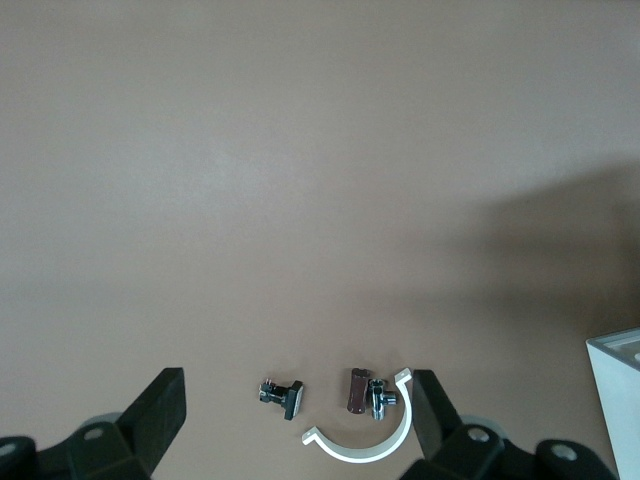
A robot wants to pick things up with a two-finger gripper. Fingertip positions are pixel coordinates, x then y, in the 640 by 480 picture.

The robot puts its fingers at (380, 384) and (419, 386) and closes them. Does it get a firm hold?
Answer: No

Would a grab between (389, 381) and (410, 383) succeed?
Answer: Yes

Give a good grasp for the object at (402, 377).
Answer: [[388, 378], [411, 386]]

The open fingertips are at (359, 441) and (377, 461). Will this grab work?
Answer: Yes

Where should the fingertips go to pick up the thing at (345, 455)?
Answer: [[376, 432], [411, 443]]

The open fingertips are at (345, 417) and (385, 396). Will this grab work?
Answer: No

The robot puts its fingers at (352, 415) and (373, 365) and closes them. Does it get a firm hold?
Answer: Yes

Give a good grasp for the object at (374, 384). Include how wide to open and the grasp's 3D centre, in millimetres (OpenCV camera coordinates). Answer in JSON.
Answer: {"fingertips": [[358, 417], [383, 371]], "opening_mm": 85, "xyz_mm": [74, 234, 601]}

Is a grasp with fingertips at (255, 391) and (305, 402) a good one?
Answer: Yes

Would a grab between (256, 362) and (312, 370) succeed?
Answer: No

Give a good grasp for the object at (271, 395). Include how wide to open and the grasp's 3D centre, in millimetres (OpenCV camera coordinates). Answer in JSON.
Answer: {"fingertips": [[281, 381], [281, 418]], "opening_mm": 62, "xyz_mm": [-65, 245, 608]}

